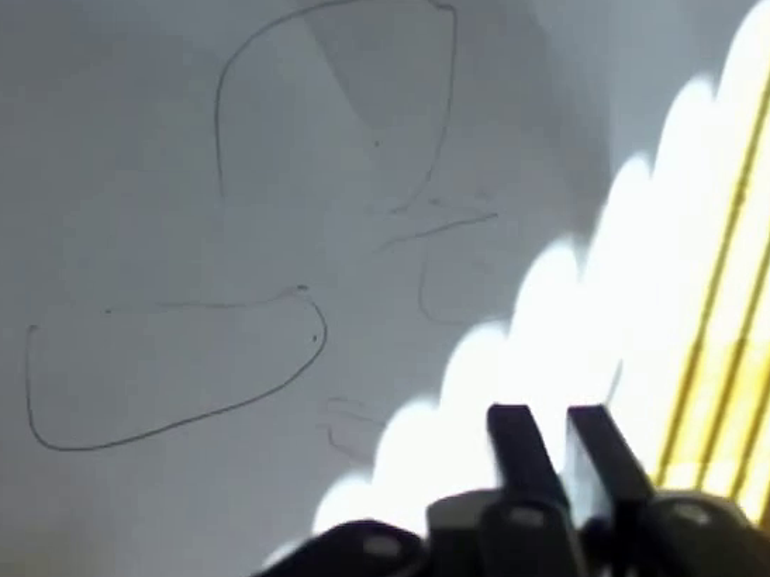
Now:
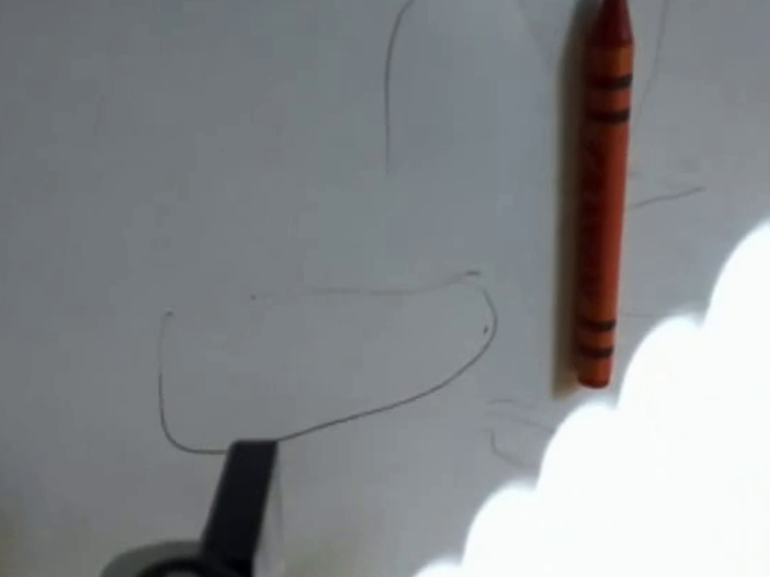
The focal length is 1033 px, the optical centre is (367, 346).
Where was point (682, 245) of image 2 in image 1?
[483, 262]
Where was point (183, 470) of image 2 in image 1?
[50, 467]
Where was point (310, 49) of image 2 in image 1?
[148, 100]
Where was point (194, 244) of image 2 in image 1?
[54, 266]
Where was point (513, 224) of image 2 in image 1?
[334, 246]
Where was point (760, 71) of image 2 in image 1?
[538, 115]
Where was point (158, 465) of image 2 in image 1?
[28, 462]
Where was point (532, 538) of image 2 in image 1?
hidden
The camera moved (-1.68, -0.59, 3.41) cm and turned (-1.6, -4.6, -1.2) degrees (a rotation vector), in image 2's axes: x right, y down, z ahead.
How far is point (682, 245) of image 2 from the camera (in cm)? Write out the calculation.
In image 1: (483, 262)
Lens distortion: small
Without the rotation = (483, 262) rotated by (1.6, 4.6, 1.2) degrees = (570, 235)
Disparity in x = 570 - 682 = -112 px
Pixels from centre = 570 - 367 = 203 px
Depth = (focal length * move right - pixels from centre * move ahead) / disparity = (1033 * (-1.68) - 203 * 3.41) / (-112) = (-1735.44 - 692.23) / (-112) = -2427.67 / (-112) = 21.7 cm
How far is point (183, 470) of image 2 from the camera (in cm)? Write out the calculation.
In image 1: (50, 467)
Lens distortion: small
Without the rotation = (50, 467) rotated by (1.6, 4.6, 1.2) degrees = (137, 430)
Disparity in x = 137 - 183 = -46 px
Pixels from centre = 137 - 367 = -230 px
Depth = (focal length * move right - pixels from centre * move ahead) / disparity = (1033 * (-1.68) - (-230) * 3.41) / (-46) = (-1735.44 - (-784.3)) / (-46) = -951.14 / (-46) = 20.7 cm
